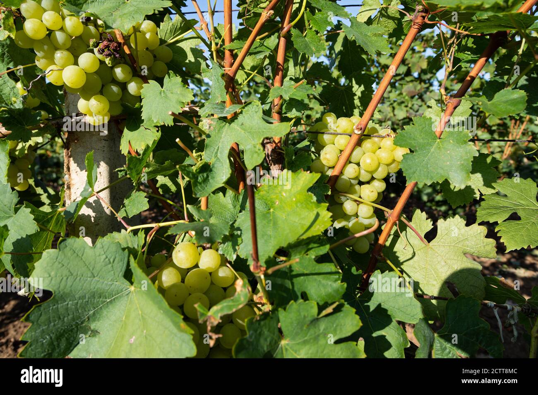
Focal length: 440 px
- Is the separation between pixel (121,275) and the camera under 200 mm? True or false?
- False.
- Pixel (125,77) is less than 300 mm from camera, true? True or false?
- False.
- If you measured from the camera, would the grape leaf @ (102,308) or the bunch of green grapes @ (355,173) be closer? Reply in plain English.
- Should be the grape leaf.
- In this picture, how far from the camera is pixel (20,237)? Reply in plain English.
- About 468 mm from the camera.
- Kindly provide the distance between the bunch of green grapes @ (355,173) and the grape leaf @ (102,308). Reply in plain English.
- approx 288 mm
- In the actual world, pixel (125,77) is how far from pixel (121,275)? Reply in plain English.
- Roughly 234 mm in a straight line.
